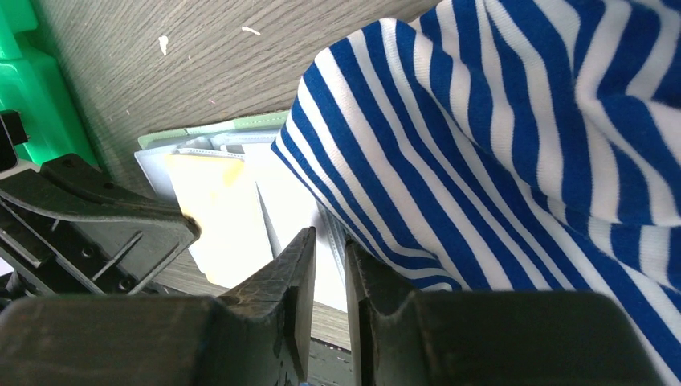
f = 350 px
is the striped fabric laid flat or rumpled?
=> rumpled, with loose folds
So how far away from us is the blue-and-white striped cloth at pixel (498, 137) in this picture, in cm? Number only.
=> 7.3
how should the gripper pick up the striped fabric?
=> pinch a raised fold and lift slowly so it doesn't drag the things next to it along.
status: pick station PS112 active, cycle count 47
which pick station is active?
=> the active pick station is PS112.
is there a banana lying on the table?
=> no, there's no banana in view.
